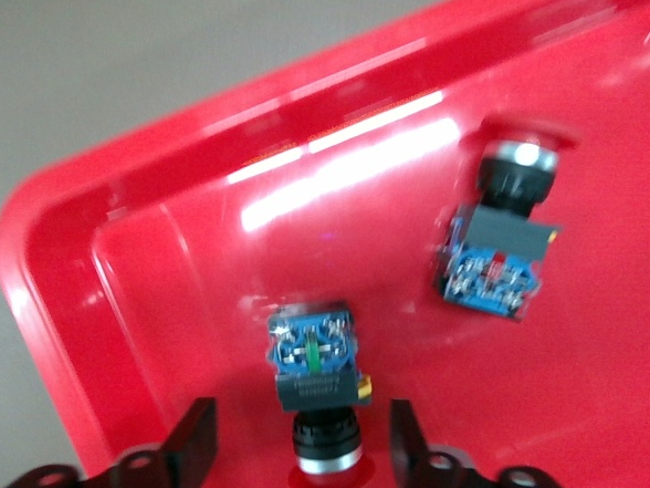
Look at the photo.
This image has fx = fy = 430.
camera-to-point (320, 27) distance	19.4 cm.
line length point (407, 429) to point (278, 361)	6.0 cm.
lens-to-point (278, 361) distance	16.9 cm.
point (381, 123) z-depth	19.2 cm.
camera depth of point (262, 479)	20.1 cm.
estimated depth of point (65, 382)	17.4 cm.
